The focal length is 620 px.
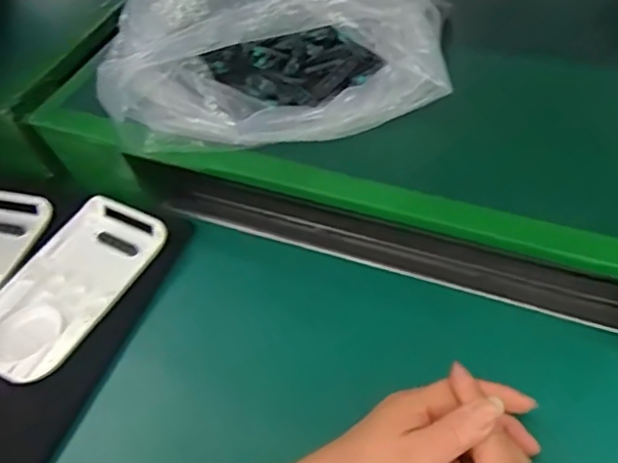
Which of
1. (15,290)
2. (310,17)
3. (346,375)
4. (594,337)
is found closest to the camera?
(310,17)

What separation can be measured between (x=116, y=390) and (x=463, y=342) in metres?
0.264

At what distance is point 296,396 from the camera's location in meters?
0.491

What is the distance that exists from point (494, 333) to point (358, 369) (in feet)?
0.351

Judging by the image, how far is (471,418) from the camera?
35.3 cm

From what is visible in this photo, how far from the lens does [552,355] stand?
0.456 metres

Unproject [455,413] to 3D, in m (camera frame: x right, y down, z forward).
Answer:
(0.085, 0.102, 0.360)

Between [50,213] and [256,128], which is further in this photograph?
[50,213]

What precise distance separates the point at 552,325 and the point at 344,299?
162mm

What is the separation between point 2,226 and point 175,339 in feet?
0.739

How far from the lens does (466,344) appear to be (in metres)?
0.478

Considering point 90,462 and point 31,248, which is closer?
point 90,462

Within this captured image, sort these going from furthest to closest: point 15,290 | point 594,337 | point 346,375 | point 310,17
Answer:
point 15,290, point 346,375, point 594,337, point 310,17

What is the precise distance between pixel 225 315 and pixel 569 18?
16.00 inches

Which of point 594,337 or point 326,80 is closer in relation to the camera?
point 594,337

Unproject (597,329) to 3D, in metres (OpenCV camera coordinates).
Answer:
(0.213, 0.071, 0.445)

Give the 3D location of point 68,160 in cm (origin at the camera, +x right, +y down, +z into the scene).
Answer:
(-21.8, -6.9, 59.5)

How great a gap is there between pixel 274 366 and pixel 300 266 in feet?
0.272

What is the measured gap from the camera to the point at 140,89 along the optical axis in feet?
1.487

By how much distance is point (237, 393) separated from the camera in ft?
1.619

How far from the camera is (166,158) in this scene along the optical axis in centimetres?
50.1

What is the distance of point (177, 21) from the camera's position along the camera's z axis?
1.391 feet

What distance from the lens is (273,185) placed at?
46.6 cm
